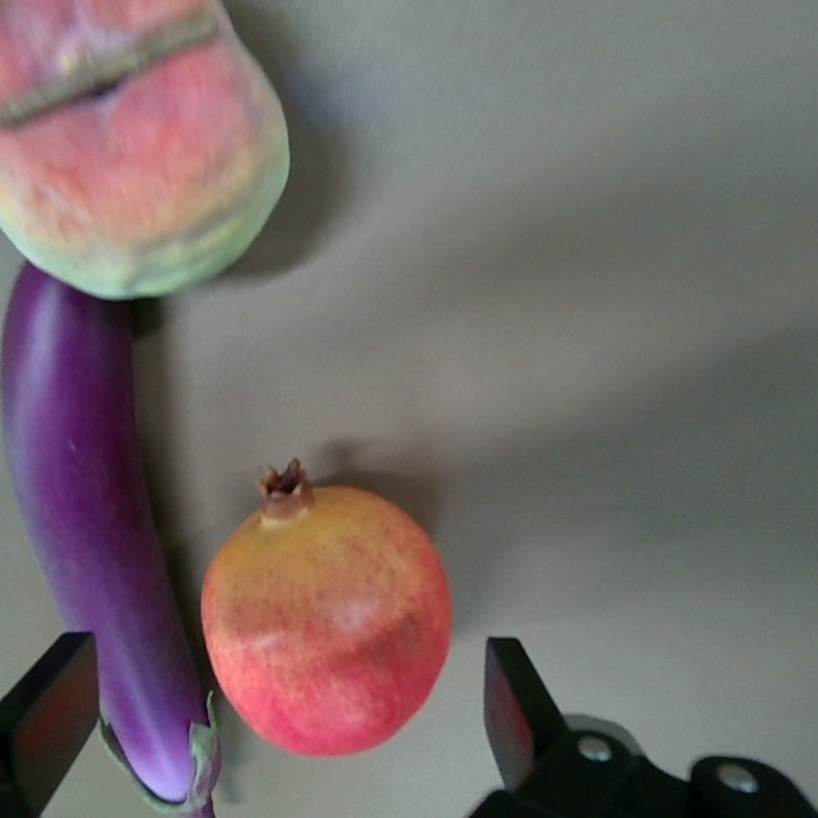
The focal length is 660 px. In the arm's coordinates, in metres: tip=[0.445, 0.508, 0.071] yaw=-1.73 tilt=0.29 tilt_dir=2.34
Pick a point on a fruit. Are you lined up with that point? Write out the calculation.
Fruit: at (326, 595)
Going straight down, the gripper lands at: (301, 637)
Gap right in the picture ≈ 0.006 m
Gap up in the picture ≈ 0.009 m
Picture right, in the arm's axes = (cos(yaw), sin(yaw)) = (cos(-1.73), sin(-1.73)) = (-0.159, -0.987)
Picture up, in the arm's axes = (-sin(yaw), cos(yaw)) = (0.987, -0.159)
Move = gap right × picture right + gap up × picture up = 0.006 × (-0.159, -0.987) + 0.009 × (0.987, -0.159) = (0.008, -0.007) m
Goal = tip + move = (0.445, 0.508) + (0.008, -0.007) = (0.453, 0.501) m
Length of the move = √(0.008² + (-0.007)²) = 0.011 m
Lined up (within 0.02 m)? 0.011 < 0.02, so yes
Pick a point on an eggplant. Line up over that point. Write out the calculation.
Eggplant: at (69, 375)
Going straight down, the gripper lands at: (301, 637)
Gap right in the picture ≈ -0.075 m
Gap up in the picture ≈ 0.057 m
Picture right, in the arm's axes = (cos(yaw), sin(yaw)) = (cos(-1.73), sin(-1.73)) = (-0.159, -0.987)
Picture up, in the arm's axes = (-sin(yaw), cos(yaw)) = (0.987, -0.159)
Move = gap right × picture right + gap up × picture up = -0.075 × (-0.159, -0.987) + 0.057 × (0.987, -0.159) = (0.068, 0.065) m
Goal = tip + move = (0.445, 0.508) + (0.068, 0.065) = (0.513, 0.573) m
Length of the move = √(0.068² + 0.065²) = 0.094 m
Lined up before moving (within 0.02 m)? 0.094 ≥ 0.02, so no
